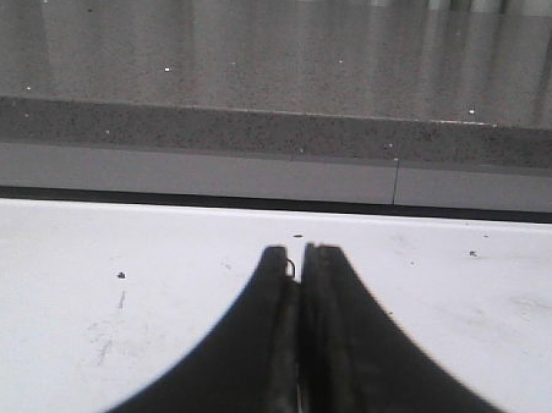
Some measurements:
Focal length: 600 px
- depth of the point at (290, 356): 8.6 centimeters
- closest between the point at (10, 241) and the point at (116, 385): The point at (116, 385)
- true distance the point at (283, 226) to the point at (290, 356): 44.6 centimeters
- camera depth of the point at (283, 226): 53.2 centimeters
